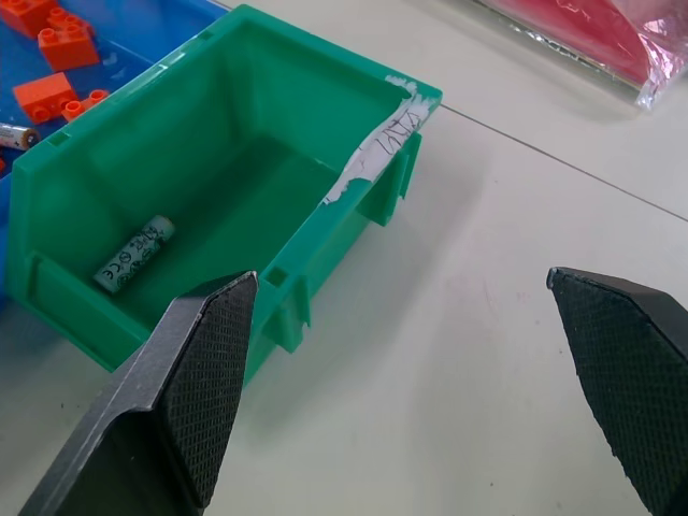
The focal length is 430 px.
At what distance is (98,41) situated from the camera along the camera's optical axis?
29.3cm

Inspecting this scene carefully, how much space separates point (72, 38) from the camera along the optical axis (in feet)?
0.90

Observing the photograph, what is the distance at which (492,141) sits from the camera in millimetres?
288

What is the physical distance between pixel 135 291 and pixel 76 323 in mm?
41

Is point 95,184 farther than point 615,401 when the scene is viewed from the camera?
Yes

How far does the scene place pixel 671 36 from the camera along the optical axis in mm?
336

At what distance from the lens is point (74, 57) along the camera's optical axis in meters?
0.28

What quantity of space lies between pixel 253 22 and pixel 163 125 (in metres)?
0.07

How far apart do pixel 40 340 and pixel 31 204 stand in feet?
0.20

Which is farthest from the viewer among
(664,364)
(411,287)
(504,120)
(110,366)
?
(504,120)

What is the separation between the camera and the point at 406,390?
0.20 metres

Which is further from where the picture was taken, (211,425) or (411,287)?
(411,287)

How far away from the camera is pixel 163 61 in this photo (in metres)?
0.20

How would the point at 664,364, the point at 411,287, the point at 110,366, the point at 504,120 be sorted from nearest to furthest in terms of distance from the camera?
the point at 664,364 < the point at 110,366 < the point at 411,287 < the point at 504,120

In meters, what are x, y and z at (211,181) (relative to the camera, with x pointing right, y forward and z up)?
(-0.076, 0.253, 0.046)

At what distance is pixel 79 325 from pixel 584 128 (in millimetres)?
335

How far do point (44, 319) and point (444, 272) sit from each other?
19.1 centimetres

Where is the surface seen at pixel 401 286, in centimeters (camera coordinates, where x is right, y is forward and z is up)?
(3.3, 22.5, -1.5)

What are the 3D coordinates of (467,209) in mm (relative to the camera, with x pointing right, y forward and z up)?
(77, 255, 29)

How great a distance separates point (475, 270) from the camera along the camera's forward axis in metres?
0.23

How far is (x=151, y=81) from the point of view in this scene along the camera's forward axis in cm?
19.8

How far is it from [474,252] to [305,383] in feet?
0.39
